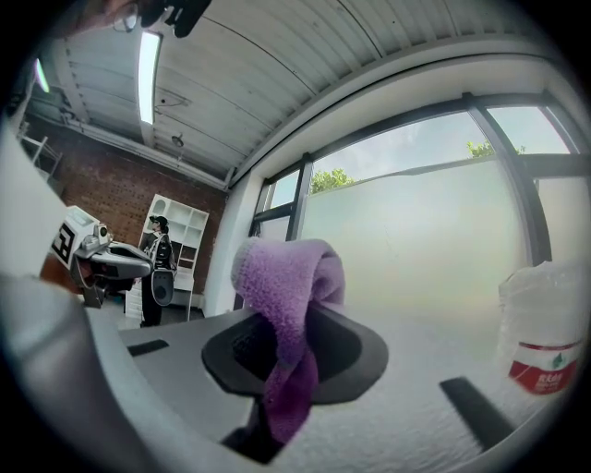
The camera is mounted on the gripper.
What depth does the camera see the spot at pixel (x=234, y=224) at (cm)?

193.8cm

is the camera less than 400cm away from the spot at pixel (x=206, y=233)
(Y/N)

Y

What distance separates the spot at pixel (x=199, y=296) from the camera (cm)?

234.4cm

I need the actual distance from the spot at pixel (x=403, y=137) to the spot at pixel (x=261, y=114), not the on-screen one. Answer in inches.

60.9in

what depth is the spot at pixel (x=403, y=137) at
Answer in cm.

83.8cm

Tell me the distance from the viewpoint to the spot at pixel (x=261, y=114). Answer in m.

1.365m

